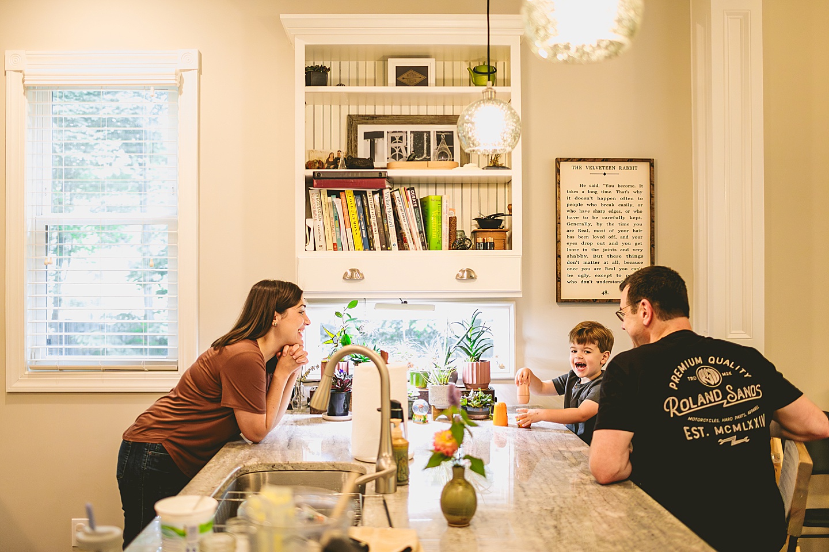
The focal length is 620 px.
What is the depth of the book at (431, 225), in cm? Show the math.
Opposite edges: (431, 195), (431, 250)
Physical size ≈ 25.2 cm
Size in the image = 250 - 195 = 55 px
Depth = focal length × physical size / size in the image = 620 × 25.2 / 55 = 284.1 cm
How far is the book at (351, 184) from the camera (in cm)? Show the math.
Opposite edges: (313, 184), (389, 183)
Physical size ≈ 34.5 cm
Size in the image = √((389 - 313)² + (184 - 183)²) = 76 px
Depth = focal length × physical size / size in the image = 620 × 34.5 / 76 = 281.4 cm
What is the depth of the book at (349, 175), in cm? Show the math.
Opposite edges: (312, 175), (387, 174)
Physical size ≈ 33.7 cm
Size in the image = √((387 - 312)² + (175 - 174)²) = 75 px
Depth = focal length × physical size / size in the image = 620 × 33.7 / 75 = 278.6 cm
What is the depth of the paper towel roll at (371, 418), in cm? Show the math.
Opposite edges: (373, 362), (370, 462)
Physical size ≈ 31.0 cm
Size in the image = √((373 - 370)² + (462 - 362)²) = 100 px
Depth = focal length × physical size / size in the image = 620 × 31.0 / 100 = 192.2 cm
